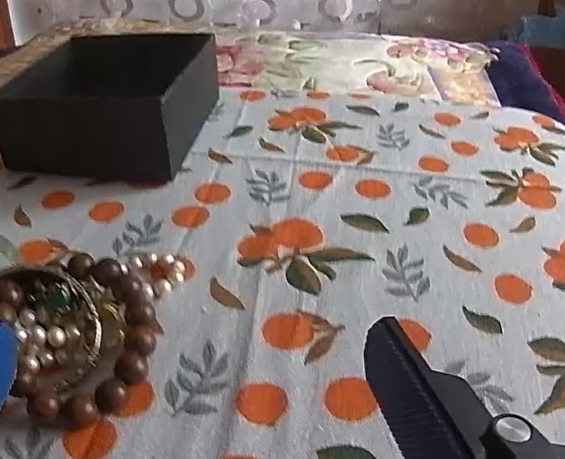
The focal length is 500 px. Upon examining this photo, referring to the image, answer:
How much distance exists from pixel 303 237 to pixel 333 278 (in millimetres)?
33

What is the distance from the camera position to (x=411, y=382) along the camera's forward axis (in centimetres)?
9.2

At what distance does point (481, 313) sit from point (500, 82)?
1.131 m

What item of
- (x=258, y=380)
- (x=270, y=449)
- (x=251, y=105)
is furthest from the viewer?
(x=251, y=105)

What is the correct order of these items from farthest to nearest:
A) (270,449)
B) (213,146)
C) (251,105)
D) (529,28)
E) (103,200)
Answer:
(529,28) > (251,105) > (213,146) > (103,200) > (270,449)

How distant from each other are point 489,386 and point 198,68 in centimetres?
25.9

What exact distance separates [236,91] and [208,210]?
0.165 metres

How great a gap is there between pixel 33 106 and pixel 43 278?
0.133 meters

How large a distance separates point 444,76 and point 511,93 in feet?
0.581

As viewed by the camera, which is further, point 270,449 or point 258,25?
point 258,25

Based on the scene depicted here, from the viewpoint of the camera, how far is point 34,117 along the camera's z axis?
0.278 m

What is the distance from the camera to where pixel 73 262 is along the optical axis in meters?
0.215

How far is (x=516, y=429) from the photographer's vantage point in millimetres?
74

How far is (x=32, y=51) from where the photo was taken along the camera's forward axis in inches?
47.49

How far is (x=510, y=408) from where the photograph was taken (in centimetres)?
18.2

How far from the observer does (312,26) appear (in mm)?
2087

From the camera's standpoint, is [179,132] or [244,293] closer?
[244,293]

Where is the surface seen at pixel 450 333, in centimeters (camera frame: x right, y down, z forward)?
(7.6, 4.6, 21.4)

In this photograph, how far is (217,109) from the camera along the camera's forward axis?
38.0 cm

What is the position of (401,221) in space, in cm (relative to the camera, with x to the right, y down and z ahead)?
(6.6, -0.4, 27.5)

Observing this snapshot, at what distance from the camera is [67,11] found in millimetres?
2062

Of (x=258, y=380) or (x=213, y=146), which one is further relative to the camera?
(x=213, y=146)

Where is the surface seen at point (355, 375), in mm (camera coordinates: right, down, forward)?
(31, 59, 197)
